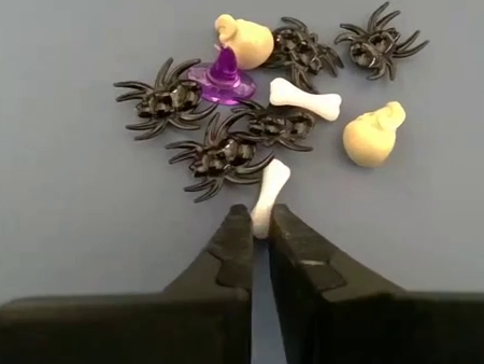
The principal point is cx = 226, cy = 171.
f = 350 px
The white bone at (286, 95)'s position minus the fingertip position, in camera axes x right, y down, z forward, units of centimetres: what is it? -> (0.9, -4.3, 0.6)
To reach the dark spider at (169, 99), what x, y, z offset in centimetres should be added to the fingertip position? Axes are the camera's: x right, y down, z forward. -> (-2.9, -4.2, 0.6)
